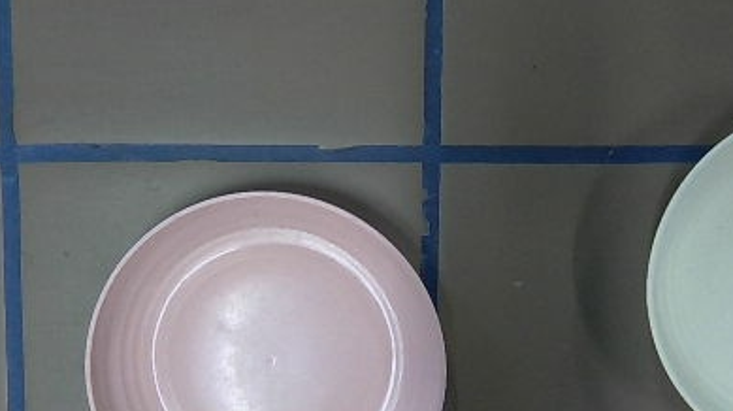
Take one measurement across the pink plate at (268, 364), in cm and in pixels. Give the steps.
Physical size: about 20.3 cm
Edges: (87, 368), (445, 368)
Size in the image = 445 - 87 = 358 px
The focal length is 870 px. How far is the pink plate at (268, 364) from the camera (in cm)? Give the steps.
Distance from the camera = focal length * physical size / size in the image = 870 * 20.3 / 358 = 49.3 cm
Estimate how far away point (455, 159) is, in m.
0.503
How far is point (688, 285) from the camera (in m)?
0.496
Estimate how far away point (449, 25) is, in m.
0.495
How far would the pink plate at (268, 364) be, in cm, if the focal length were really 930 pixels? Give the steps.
Distance from the camera = focal length * physical size / size in the image = 930 * 20.3 / 358 = 52.7 cm
